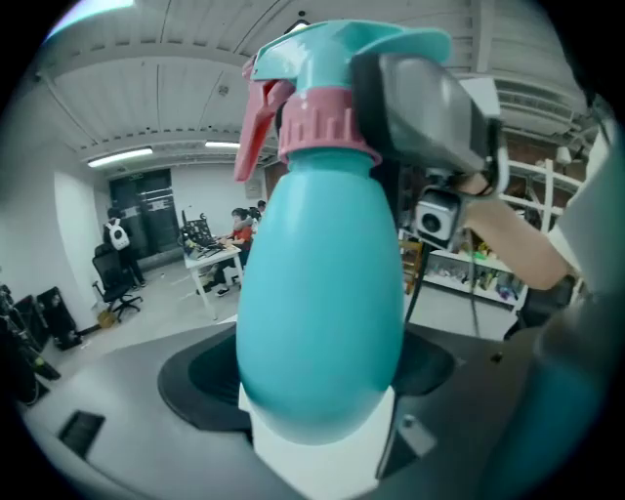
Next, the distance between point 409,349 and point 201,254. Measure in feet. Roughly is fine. 7 feet
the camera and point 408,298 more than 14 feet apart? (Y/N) N
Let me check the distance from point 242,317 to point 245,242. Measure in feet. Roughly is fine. 7 feet
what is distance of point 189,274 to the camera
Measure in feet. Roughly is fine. 9 feet
